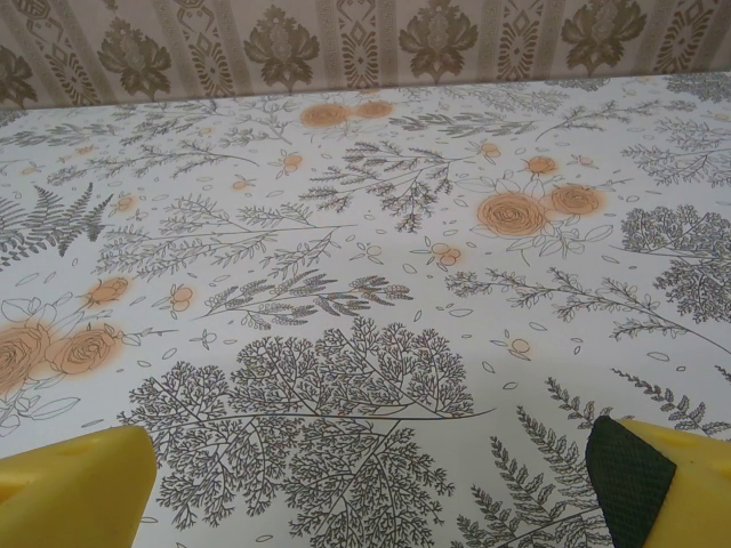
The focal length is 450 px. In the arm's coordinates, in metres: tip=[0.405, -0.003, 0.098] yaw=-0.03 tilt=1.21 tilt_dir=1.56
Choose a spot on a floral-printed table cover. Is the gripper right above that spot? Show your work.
Floral-printed table cover: pixel (367, 308)
Where the gripper would land: (392, 546)
Offset right in the picture ≈ -0.007 m
Offset up in the picture ≈ 0.106 m
Picture right, in the arm's axes = (cos(yaw), sin(yaw)) = (cos(-0.03), sin(-0.03)) = (1.000, -0.030)
Picture up, in the arm's axes = (-sin(yaw), cos(yaw)) = (0.030, 1.000)
Move = offset right * picture right + offset up * picture up = -0.007 * (1.000, -0.030) + 0.106 * (0.030, 1.000) = (-0.004, 0.106) m
Goal = tip + move = (0.405, -0.003) + (-0.004, 0.106) = (0.401, 0.103) m
Length of the move = sqrt((-0.004)^2 + 0.106^2) = 0.106 m
Lined up (within 0.02 m)? 0.106 >= 0.02, so no
